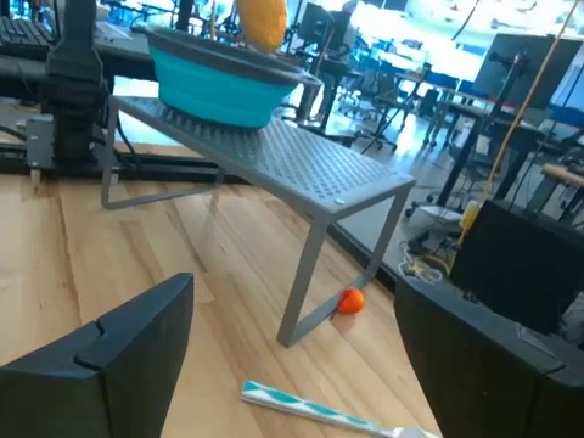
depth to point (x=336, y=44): 15.0 ft
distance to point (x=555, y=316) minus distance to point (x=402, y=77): -8.3 ft
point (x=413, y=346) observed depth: 0.3 ft
